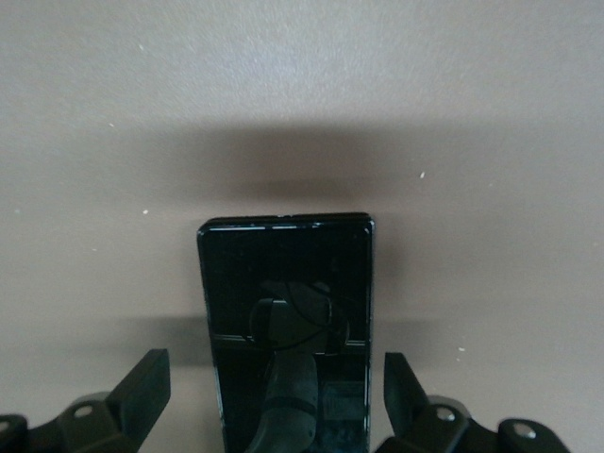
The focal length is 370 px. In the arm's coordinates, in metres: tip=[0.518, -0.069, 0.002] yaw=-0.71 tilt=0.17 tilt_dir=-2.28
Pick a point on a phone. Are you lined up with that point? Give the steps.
Phone: at (288, 278)
Going straight down, the gripper lands at: (280, 360)
Offset right in the image ~ 0.005 m
Offset up in the image ~ 0.044 m
Image right, in the arm's axes = (cos(yaw), sin(yaw)) = (cos(-0.71), sin(-0.71)) = (0.758, -0.652)
Image up, in the arm's axes = (-sin(yaw), cos(yaw)) = (0.652, 0.758)
Move = offset right * image right + offset up * image up = 0.005 * (0.758, -0.652) + 0.044 * (0.652, 0.758) = (0.032, 0.030) m
Goal = tip + move = (0.518, -0.069) + (0.032, 0.030) = (0.550, -0.039) m
Length of the move = sqrt(0.032**2 + 0.030**2) = 0.044 m
Lined up (within 0.02 m)? 0.044 >= 0.02, so no
